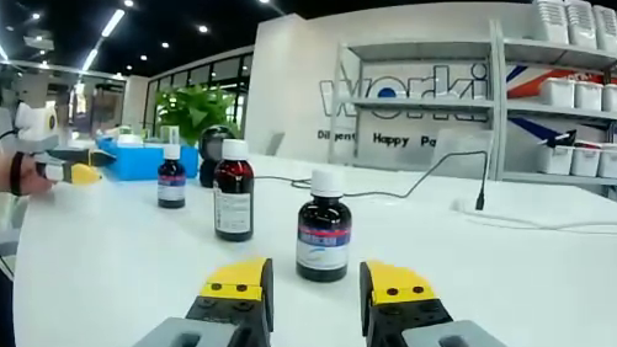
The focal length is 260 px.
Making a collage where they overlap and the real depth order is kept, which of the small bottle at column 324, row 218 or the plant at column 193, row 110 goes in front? The small bottle
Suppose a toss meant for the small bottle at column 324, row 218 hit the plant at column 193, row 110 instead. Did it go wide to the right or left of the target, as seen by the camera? Left
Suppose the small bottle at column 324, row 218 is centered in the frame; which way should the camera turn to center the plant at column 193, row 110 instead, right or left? Left
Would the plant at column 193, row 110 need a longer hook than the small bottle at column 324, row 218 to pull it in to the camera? Yes
